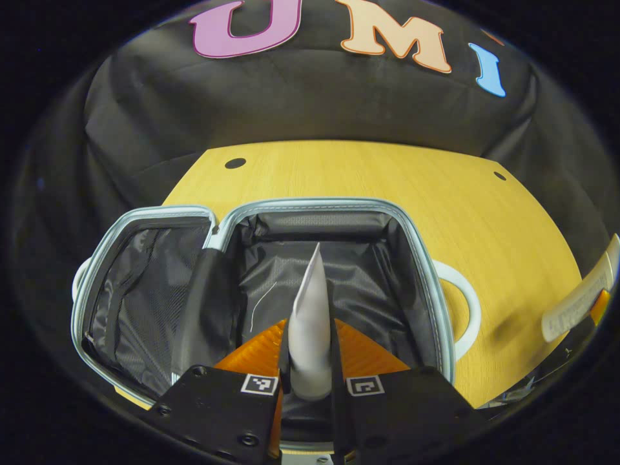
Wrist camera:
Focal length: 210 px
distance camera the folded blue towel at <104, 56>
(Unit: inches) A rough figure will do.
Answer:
not found
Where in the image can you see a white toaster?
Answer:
can't see any white toaster
